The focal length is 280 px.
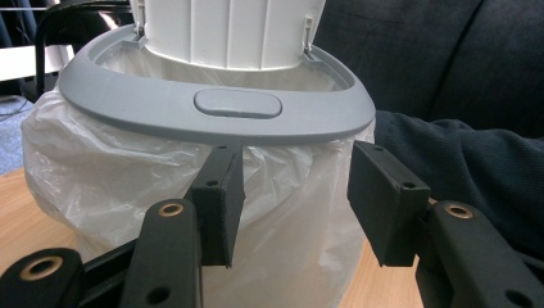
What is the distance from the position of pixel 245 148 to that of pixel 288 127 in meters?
0.022

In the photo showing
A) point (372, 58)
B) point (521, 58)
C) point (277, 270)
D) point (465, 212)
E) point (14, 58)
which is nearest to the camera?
point (465, 212)

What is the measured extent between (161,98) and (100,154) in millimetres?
35

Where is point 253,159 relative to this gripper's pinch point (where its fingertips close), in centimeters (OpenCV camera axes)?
(-1.8, -0.5, 1.1)

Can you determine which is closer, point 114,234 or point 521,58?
point 114,234

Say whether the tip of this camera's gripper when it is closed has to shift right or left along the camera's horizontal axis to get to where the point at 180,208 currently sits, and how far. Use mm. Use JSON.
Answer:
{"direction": "left", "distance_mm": 33}

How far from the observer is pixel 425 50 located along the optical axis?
45.25 inches

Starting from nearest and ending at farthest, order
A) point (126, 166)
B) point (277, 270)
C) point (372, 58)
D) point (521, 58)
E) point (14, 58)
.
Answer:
point (126, 166)
point (277, 270)
point (521, 58)
point (372, 58)
point (14, 58)

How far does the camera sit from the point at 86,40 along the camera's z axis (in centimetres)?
84.6

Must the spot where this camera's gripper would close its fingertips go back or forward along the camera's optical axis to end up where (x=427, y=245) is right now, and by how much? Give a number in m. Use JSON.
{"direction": "back", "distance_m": 0.042}

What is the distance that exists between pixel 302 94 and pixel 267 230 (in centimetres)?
7.5

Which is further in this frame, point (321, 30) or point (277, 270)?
point (321, 30)

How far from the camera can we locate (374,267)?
1.196 feet

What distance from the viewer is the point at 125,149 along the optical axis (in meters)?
0.119

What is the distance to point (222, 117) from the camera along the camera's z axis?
0.122 meters

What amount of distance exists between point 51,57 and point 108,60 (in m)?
1.901

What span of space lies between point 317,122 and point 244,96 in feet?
0.122

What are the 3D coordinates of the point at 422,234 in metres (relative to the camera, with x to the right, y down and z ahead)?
(0.040, 0.021, 0.073)

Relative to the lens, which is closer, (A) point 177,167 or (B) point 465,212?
(B) point 465,212

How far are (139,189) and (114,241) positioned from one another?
28 mm

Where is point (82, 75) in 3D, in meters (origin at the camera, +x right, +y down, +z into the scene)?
(-0.092, -0.039, 0.134)

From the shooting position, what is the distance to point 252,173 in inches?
4.96

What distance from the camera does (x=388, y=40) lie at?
3.970 feet

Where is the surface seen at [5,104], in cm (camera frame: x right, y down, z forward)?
(-165.4, -31.0, 172.0)

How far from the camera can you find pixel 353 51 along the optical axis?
1300 mm

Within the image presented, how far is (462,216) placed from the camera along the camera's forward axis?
6.7 centimetres

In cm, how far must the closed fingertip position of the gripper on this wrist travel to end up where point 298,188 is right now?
2.7
